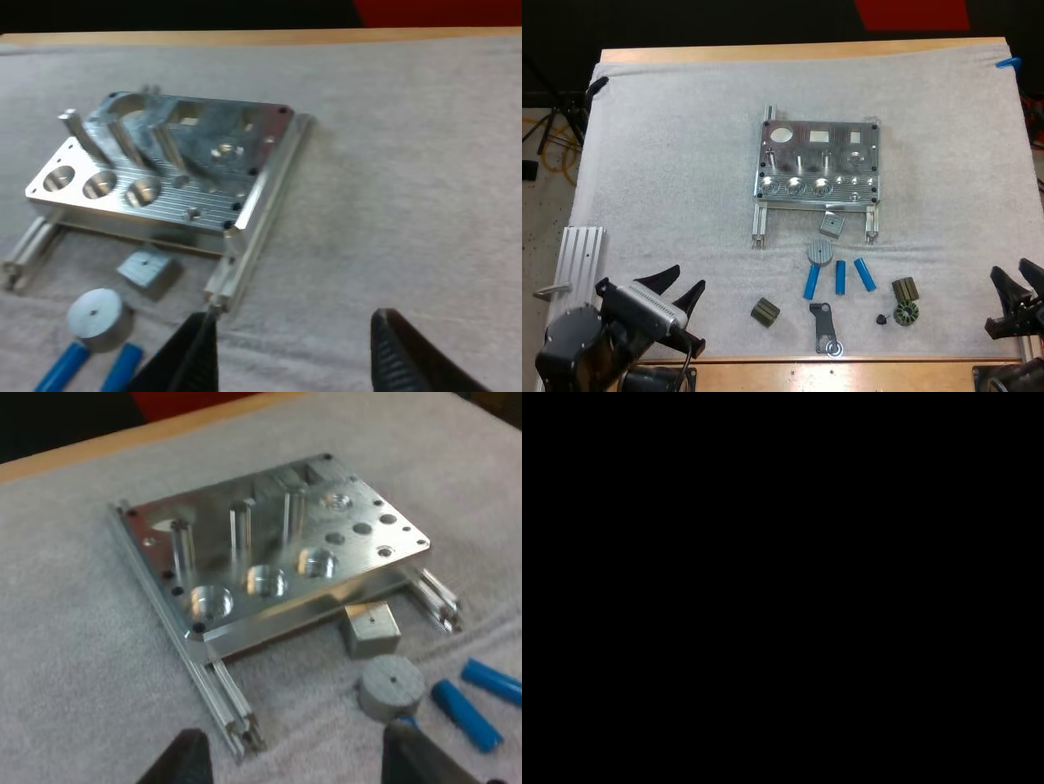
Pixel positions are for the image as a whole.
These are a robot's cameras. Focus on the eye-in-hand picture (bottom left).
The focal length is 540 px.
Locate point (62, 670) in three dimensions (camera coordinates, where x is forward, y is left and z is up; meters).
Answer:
(0.472, 0.169, -0.070)

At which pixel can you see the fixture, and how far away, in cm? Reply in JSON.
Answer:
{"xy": [274, 561], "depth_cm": 48.4}

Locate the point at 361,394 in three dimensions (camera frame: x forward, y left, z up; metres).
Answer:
(0.827, -0.152, 0.290)

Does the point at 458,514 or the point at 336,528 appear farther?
the point at 458,514

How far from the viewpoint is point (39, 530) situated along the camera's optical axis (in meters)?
0.60

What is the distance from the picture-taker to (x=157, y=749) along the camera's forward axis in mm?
420

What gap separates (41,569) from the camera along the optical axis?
0.56m

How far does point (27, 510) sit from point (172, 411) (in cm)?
56.6

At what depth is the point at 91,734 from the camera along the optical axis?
0.43 meters

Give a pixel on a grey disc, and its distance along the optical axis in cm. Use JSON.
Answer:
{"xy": [392, 684], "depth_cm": 42.8}

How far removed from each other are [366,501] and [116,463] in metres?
0.33

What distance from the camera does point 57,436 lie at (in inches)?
39.44

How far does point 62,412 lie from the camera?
0.98 meters

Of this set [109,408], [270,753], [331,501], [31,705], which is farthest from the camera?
[109,408]

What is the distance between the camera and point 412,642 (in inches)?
19.39

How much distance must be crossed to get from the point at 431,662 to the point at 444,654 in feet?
0.05

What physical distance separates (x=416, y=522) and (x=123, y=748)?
15.43 inches

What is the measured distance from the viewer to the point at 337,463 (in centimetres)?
59.3

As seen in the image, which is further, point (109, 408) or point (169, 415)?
point (169, 415)
